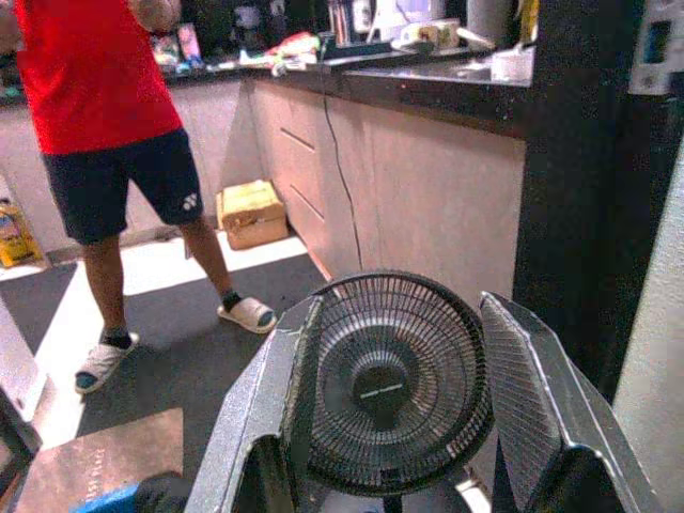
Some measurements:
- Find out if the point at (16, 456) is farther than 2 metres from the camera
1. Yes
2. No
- 2. No
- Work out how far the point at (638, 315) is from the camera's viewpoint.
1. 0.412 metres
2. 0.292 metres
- 1. 0.412 metres
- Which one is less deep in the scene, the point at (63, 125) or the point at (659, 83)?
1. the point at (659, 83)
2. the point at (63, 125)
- 1. the point at (659, 83)
